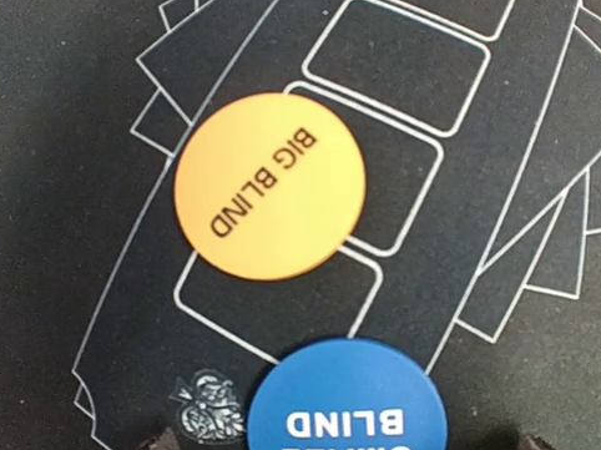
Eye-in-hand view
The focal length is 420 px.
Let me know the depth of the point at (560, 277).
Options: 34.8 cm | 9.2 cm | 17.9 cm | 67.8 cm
9.2 cm
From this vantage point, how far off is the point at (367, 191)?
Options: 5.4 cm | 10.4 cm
10.4 cm
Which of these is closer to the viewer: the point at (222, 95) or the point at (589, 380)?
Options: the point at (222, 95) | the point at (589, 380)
the point at (589, 380)
